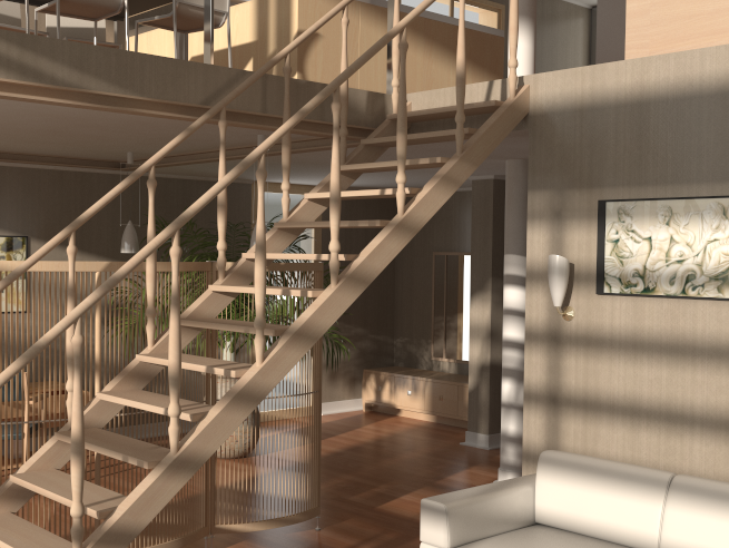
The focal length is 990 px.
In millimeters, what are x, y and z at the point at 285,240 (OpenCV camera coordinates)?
(-439, -188, 5518)

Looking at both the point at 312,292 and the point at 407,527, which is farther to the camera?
the point at 407,527

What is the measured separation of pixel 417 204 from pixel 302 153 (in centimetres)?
225

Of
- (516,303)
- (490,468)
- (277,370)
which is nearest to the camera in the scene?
(277,370)

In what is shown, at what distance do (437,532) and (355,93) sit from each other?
2.79 metres

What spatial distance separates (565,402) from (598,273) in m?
0.73

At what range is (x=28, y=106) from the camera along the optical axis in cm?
546

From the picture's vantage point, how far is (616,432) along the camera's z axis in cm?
504

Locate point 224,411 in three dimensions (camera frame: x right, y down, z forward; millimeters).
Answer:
(-589, 579, 4157)

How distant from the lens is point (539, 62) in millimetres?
12708

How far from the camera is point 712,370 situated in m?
4.64

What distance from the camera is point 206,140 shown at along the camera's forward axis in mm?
6999

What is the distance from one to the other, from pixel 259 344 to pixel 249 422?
390 centimetres

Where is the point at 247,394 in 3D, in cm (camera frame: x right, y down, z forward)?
(-50, 52, 424)

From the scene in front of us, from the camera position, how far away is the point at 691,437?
4.72 m

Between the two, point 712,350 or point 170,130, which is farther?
point 170,130

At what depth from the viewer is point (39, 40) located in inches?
185

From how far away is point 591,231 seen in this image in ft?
16.9

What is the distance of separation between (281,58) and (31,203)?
3.67m

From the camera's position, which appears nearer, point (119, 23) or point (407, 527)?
point (407, 527)

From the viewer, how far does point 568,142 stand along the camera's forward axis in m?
5.26

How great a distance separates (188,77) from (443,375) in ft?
18.3

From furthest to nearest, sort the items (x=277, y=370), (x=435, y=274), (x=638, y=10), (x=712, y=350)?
(x=435, y=274) > (x=638, y=10) > (x=712, y=350) > (x=277, y=370)
